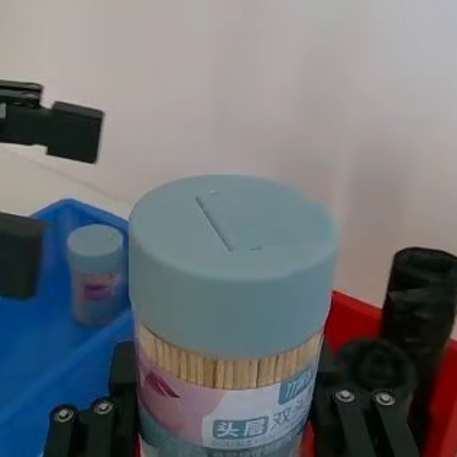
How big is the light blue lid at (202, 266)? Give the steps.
Real size ≈ 4.2 cm
Edge pixels: (129, 266), (334, 266)
Apparent size = 334 − 129 = 205 px
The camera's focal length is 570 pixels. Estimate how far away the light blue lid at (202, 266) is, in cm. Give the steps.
Distance from the camera = focal length × real size ÷ apparent size = 570 × 4.2 ÷ 205 = 11.7 cm
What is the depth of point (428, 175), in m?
0.491
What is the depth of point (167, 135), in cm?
64.7
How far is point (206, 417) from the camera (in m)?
0.118
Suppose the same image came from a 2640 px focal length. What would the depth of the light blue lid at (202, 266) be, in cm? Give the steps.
Distance from the camera = focal length × real size ÷ apparent size = 2640 × 4.2 ÷ 205 = 54.1 cm
